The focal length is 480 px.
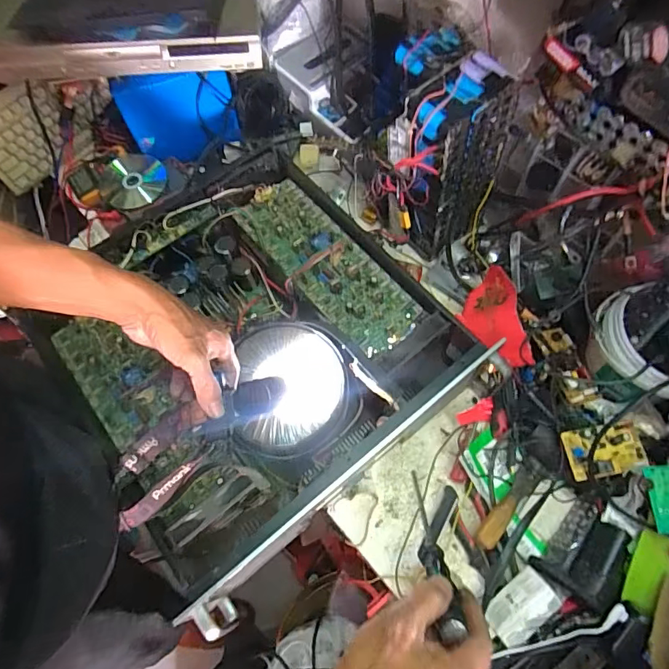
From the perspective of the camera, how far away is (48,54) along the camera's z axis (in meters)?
0.667

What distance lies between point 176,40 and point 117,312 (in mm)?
436

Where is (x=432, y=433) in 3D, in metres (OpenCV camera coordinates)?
(0.136, 0.138, 0.665)

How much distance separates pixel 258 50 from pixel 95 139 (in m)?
0.400

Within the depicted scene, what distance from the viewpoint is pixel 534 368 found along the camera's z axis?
2.133 ft

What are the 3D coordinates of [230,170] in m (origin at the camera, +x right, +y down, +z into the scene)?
(-0.155, -0.245, 0.714)

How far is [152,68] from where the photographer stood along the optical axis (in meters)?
0.697

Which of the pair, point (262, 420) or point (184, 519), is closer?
point (184, 519)

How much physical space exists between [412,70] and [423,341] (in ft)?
1.056

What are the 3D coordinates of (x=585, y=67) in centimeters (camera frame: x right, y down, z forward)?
(27.9, -29.7, 53.2)

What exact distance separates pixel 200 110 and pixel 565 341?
690 millimetres

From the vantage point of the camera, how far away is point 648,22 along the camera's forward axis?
0.433 meters

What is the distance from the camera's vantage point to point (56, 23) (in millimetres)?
652

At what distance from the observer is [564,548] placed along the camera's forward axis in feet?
1.881

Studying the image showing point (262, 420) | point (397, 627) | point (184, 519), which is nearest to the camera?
point (397, 627)

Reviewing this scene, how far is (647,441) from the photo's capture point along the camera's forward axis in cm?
59.7

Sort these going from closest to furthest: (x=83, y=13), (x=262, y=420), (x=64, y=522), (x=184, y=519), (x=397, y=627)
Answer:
(x=397, y=627) < (x=64, y=522) < (x=184, y=519) < (x=262, y=420) < (x=83, y=13)

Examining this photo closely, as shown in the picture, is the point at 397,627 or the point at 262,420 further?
the point at 262,420

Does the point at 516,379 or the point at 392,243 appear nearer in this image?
the point at 516,379

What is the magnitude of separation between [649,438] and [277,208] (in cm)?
58.5

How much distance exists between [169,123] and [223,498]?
2.155 ft

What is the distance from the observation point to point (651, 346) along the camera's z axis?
1.837 ft

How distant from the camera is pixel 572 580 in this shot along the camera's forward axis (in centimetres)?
54.5
